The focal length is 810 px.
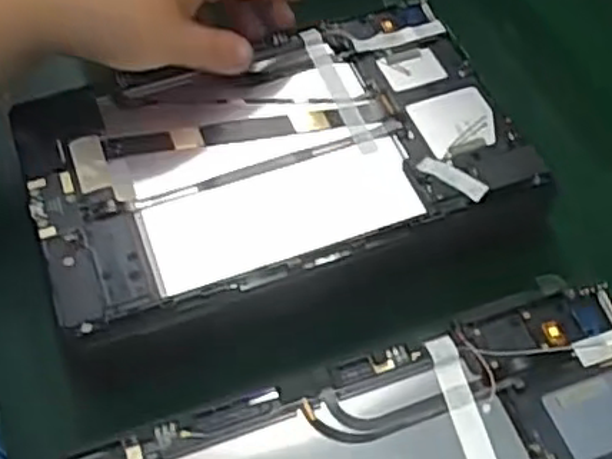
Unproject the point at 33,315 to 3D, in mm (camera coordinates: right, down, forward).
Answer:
(-148, 47, 444)

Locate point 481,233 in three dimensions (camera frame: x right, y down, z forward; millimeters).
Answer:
(84, 2, 387)

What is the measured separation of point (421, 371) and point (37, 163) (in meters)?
0.216

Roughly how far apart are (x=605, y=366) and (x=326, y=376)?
103 millimetres

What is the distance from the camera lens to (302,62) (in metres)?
0.433

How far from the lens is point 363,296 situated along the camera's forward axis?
38.2 centimetres

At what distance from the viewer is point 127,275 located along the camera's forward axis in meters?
0.355

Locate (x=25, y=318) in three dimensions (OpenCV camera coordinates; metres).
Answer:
(-0.153, 0.048, 0.443)

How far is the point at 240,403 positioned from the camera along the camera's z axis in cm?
28.7

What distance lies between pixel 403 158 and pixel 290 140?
0.057m

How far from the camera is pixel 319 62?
43.5 cm

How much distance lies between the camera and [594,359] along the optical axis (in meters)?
0.295

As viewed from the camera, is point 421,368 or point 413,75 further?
point 413,75

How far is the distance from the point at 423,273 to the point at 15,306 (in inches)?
8.88

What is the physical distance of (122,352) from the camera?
0.351 meters

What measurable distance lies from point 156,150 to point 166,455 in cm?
17.0

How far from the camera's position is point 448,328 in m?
0.305

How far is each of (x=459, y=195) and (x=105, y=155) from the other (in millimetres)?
173

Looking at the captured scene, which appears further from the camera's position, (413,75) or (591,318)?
(413,75)

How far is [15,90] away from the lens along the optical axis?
476 mm

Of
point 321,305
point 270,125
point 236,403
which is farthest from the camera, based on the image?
point 270,125

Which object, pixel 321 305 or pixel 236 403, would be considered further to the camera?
pixel 321 305

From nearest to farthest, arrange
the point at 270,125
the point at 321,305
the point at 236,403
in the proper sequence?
the point at 236,403 < the point at 321,305 < the point at 270,125
